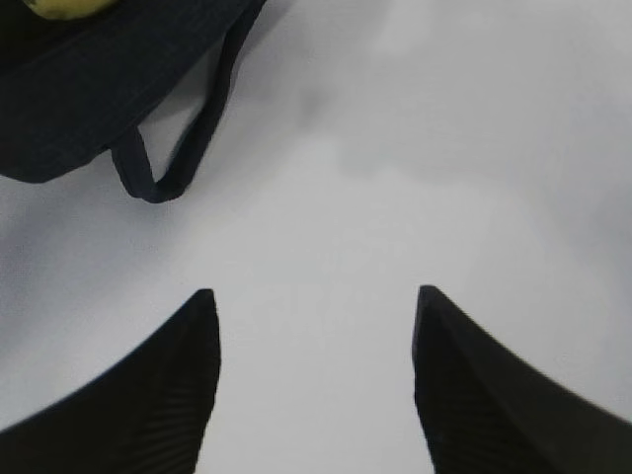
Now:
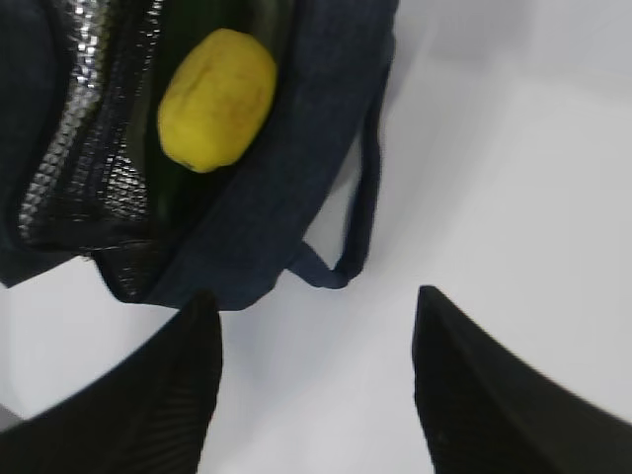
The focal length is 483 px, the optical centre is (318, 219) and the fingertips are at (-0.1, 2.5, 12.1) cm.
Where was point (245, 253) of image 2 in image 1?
[70, 115]
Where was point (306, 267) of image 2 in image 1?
[131, 160]
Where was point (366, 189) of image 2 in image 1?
[207, 118]
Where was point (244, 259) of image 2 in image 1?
[68, 116]
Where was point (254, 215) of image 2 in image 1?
[89, 78]
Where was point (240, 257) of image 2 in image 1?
[62, 117]
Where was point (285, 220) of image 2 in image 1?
[124, 92]
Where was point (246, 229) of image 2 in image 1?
[80, 87]
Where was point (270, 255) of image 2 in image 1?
[97, 122]
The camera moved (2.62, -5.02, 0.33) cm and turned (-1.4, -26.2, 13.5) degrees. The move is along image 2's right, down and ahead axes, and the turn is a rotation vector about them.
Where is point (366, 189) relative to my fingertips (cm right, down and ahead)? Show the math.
Same point in image 1: (207, 118)
Lens distortion: small
Without the rotation = (207, 118) rotated by (1.4, 26.2, -13.5) degrees = (408, 109)
Parallax in y = 109 − 189 = -80 px
Pixels from centre = 109 − 219 = -110 px
Depth = (focal length × move down − pixels from centre × move ahead) ÷ parallax = (483 × (-5.02) − (-110) × 0.33) ÷ (-80) = (-2424.66 − (-36.3)) ÷ (-80) = -2388.36 ÷ (-80) = 29.9 cm
Right of the camera = (x − centre x) × depth ÷ focal length = (366 − 318) × 29.9 ÷ 483 = 3.0 cm
Down from the camera = (y − centre y) × depth ÷ focal length = (189 − 219) × 29.9 ÷ 483 = -1.9 cm
From the fingertips = (right, down, depth) − fingertips = (3.0, -1.9, 29.9) − (-0.1, 2.5, 12.1) = (3.1, -4.4, 17.8) cm
Is that point where the fingertips would close? no
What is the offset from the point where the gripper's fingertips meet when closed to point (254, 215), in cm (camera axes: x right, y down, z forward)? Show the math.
Same point in image 1: (89, 78)
Lens distortion: small
Without the rotation = (89, 78) rotated by (1.4, 26.2, -13.5) degrees = (298, 108)
Parallax in y = 108 − 215 = -107 px
Pixels from centre = 108 − 219 = -111 px
Depth = (focal length × move down − pixels from centre × move ahead) ÷ parallax = (483 × (-5.02) − (-111) × 0.33) ÷ (-107) = (-2424.66 − (-36.63)) ÷ (-107) = -2388.03 ÷ (-107) = 22.3 cm
Right of the camera = (x − centre x) × depth ÷ focal length = (254 − 318) × 22.3 ÷ 483 = -3.0 cm
Down from the camera = (y − centre y) × depth ÷ focal length = (215 − 219) × 22.3 ÷ 483 = -0.2 cm
From the fingertips = (right, down, depth) − fingertips = (-3.0, -0.2, 22.3) − (-0.1, 2.5, 12.1) = (-2.9, -2.7, 10.2) cm
Is that point where the fingertips would close? no
